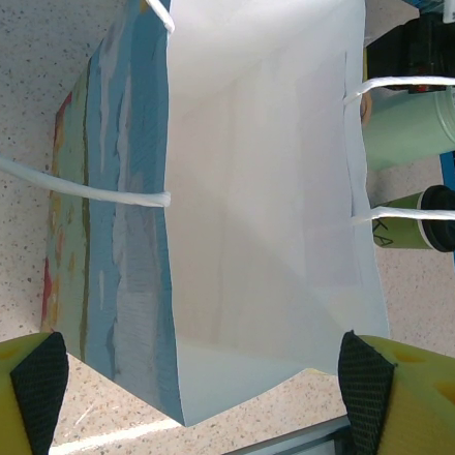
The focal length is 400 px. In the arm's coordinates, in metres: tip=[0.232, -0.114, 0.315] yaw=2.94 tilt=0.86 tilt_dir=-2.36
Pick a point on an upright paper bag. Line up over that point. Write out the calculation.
Upright paper bag: pixel (260, 165)
Going straight down, the gripper lands at: (11, 307)
Error right in the image ≈ 0.124 m
Error up in the image ≈ 0.100 m
Image right, in the arm's axes = (cos(yaw), sin(yaw)) = (cos(2.94), sin(2.94)) = (-0.980, 0.200)
Image up, in the arm's axes = (-sin(yaw), cos(yaw)) = (-0.200, -0.980)
Move = error right * image right + error up * image up = 0.124 * (-0.980, 0.200) + 0.100 * (-0.200, -0.980) = (-0.142, -0.073) m
Target = tip + move = (0.232, -0.114) + (-0.142, -0.073) = (0.090, -0.187) m
Length of the move = sqrt((-0.142)^2 + (-0.073)^2) = 0.160 m
Lined up before moving (within 0.02 m)? 0.160 >= 0.02, so no
